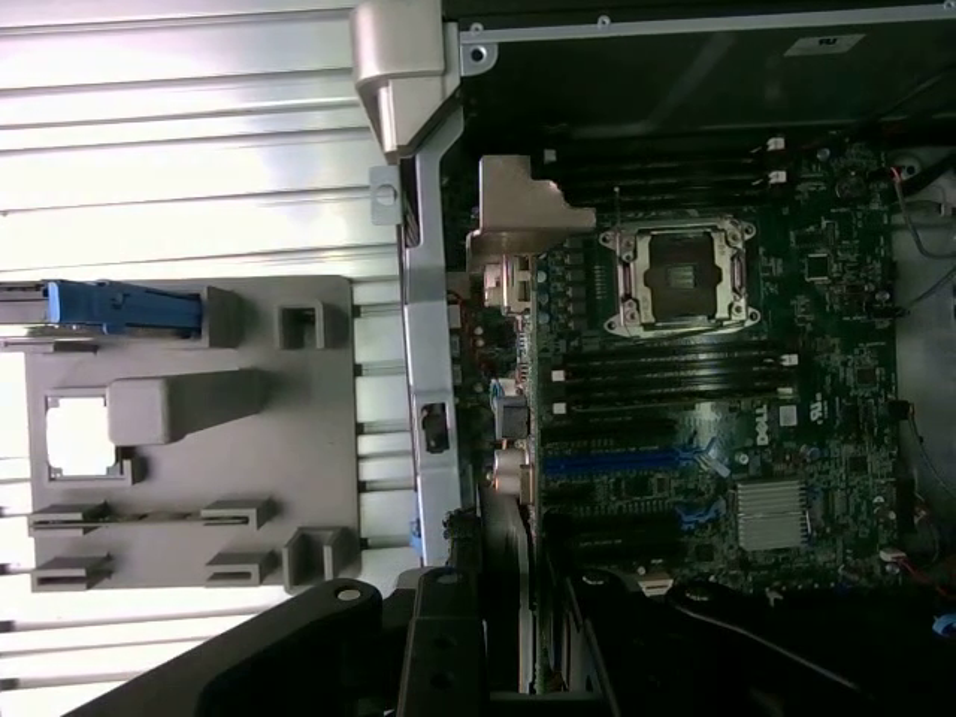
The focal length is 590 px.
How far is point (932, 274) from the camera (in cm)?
38.6
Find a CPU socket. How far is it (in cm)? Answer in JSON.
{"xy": [681, 268], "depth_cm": 37.7}
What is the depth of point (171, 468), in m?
0.393
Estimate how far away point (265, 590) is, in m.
0.405
